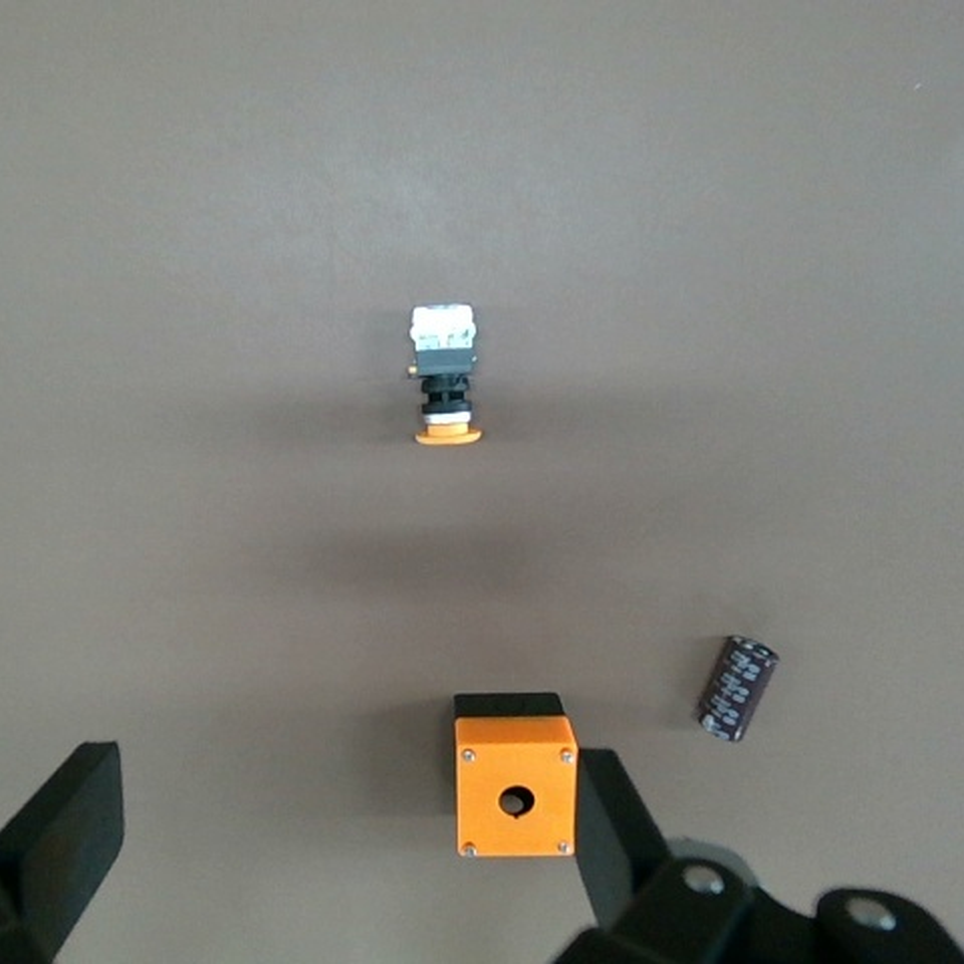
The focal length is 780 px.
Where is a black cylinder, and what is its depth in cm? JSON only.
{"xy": [742, 687], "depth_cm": 49.4}
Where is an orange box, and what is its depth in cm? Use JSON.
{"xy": [515, 802], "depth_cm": 47.9}
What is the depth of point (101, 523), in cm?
49.8
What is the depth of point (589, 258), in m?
0.452
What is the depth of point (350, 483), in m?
0.488
